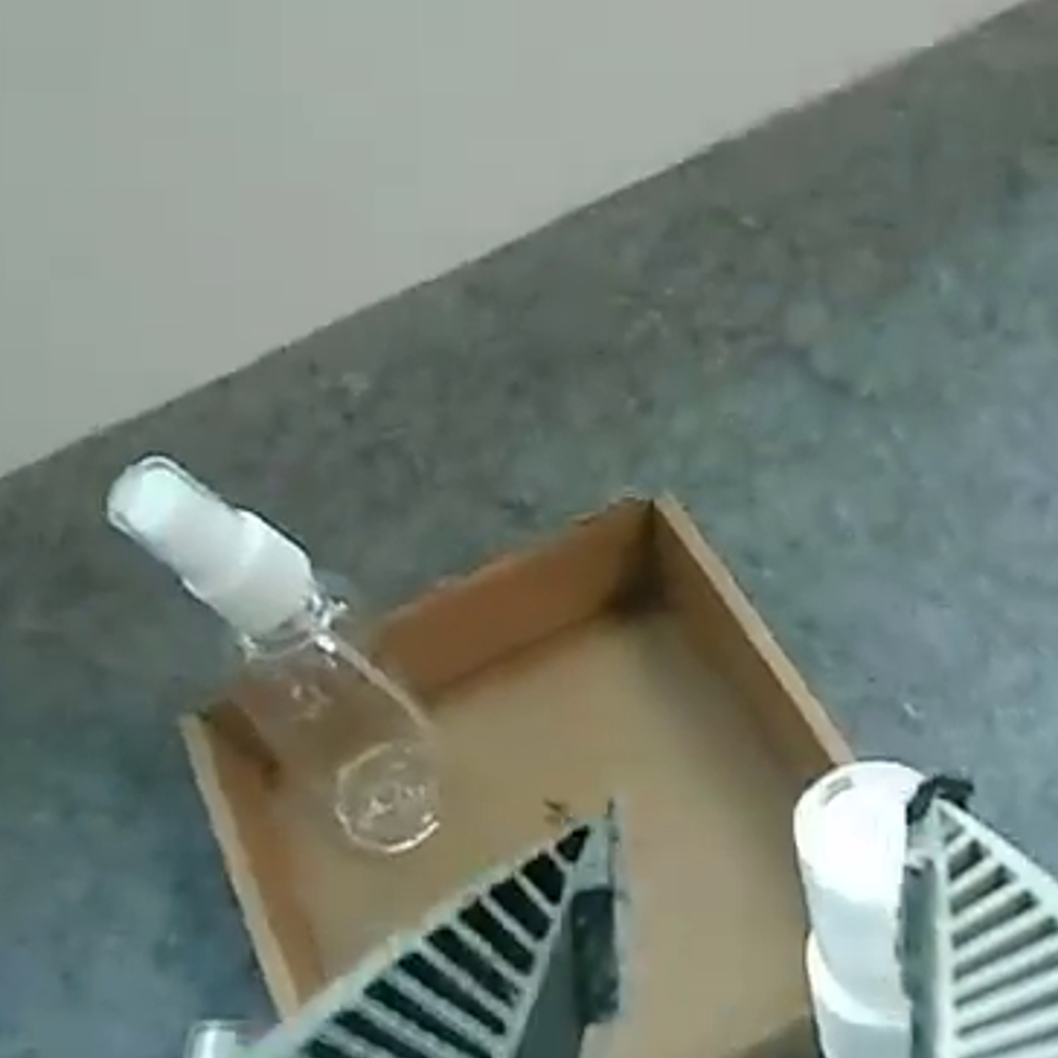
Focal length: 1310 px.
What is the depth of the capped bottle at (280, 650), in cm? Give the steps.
Physical size ≈ 3.2 cm
Edges: (234, 683), (346, 605)
Size in pixels = √((346 - 234)² + (683 - 605)²) = 136 px
Distance = focal length × physical size / size in pixels = 1310 × 3.2 / 136 = 30.8 cm
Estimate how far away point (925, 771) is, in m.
0.38
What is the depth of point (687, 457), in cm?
44.8
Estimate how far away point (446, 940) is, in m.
0.11
